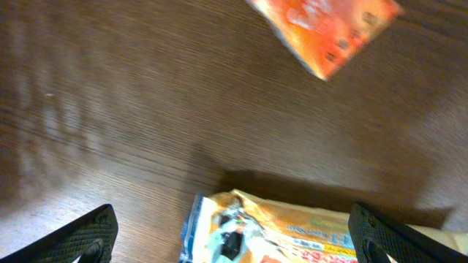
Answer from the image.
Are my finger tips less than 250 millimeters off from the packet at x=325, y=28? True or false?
True
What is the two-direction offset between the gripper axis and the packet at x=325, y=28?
47 millimeters to the right / 67 millimeters up
